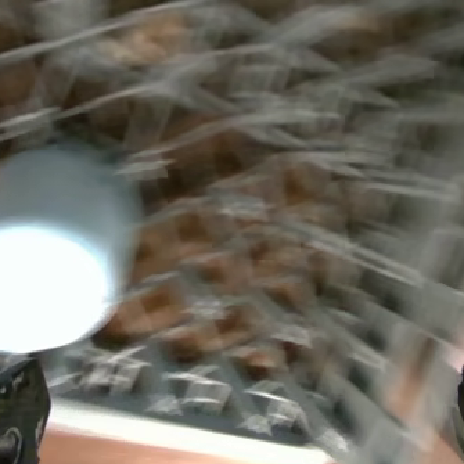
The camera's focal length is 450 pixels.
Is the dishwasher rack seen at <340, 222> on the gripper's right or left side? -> The answer is right.
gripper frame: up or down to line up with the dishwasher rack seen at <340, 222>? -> Move the gripper down.
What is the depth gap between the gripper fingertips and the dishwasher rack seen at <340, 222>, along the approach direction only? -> About 23.1cm.
